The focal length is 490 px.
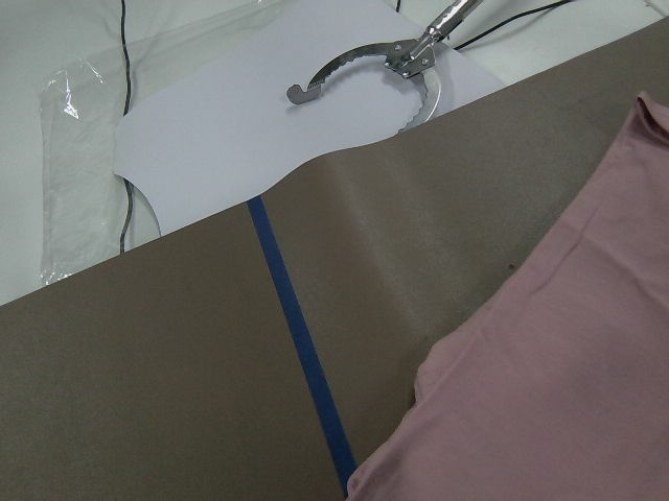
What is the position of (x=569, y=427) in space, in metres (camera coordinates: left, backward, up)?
(-0.107, -0.222, -0.080)

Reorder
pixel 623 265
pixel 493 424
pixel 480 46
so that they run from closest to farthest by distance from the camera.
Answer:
pixel 493 424, pixel 623 265, pixel 480 46

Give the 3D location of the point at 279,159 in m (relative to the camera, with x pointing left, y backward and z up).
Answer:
(0.053, -0.463, 0.090)

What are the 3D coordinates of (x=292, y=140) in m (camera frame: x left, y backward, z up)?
(0.041, -0.471, 0.110)

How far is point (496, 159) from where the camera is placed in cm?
29.6

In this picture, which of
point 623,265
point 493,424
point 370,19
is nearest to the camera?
point 493,424

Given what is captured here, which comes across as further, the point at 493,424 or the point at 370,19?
the point at 370,19

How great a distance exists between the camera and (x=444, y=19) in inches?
18.32

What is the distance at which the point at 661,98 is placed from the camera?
0.958 feet

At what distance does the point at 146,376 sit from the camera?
0.911 feet

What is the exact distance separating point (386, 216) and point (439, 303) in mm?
63

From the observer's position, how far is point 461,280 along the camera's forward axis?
0.265 meters

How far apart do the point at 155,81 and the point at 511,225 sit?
0.459 meters

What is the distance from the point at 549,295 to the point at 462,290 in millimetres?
44

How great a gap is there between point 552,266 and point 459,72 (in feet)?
0.879

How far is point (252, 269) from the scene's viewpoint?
295 millimetres

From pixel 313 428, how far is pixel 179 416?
0.246 ft

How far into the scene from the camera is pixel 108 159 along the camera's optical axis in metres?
0.517

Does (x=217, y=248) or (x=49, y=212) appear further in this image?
(x=49, y=212)

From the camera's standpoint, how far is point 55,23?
671 mm

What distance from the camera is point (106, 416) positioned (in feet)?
0.891

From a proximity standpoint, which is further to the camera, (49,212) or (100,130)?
(100,130)

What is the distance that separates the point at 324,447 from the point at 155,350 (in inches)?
4.57
